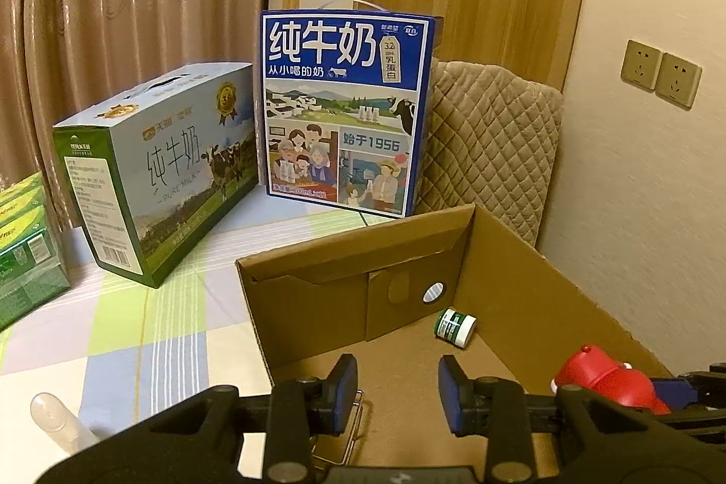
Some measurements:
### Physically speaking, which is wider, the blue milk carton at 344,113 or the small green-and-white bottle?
blue milk carton

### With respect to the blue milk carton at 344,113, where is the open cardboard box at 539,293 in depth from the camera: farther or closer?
closer

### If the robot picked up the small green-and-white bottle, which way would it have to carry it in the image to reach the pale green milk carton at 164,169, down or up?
up

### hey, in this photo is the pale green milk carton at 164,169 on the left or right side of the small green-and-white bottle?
left

